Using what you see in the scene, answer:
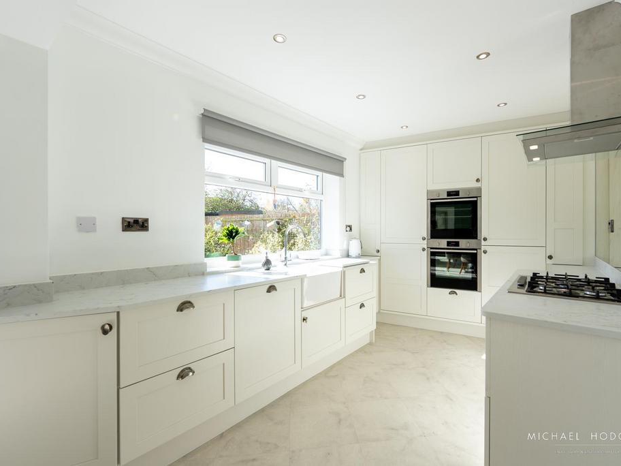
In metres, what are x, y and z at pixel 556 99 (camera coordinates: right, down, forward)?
(2.23, -1.20, 2.74)

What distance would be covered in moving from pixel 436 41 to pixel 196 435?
2.71m

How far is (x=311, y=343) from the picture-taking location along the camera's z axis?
243cm

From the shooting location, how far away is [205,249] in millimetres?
2536

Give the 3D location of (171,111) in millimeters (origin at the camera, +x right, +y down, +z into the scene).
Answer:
(-943, -830, 2159)

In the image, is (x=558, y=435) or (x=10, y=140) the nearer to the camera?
(x=558, y=435)

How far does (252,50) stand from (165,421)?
7.14 feet

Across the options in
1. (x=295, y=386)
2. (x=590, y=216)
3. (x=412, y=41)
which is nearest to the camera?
(x=412, y=41)

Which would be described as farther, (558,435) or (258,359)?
(258,359)

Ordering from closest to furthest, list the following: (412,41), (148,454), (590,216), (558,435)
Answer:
(558,435) → (148,454) → (412,41) → (590,216)

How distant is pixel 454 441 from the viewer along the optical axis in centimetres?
173

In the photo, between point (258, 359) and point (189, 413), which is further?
point (258, 359)

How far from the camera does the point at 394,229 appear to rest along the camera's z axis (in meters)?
3.85

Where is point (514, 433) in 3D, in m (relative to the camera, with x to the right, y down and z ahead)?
(0.72, 0.70, 1.06)

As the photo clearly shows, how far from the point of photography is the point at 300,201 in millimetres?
3561

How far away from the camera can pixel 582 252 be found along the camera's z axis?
2.85m

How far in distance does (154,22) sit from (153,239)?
4.14 feet

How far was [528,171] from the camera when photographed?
3.08 m

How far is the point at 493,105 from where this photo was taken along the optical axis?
291 cm

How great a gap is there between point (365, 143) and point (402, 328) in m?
2.44

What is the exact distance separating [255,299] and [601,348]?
162cm

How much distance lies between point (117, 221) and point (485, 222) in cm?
335

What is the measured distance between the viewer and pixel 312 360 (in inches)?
95.9
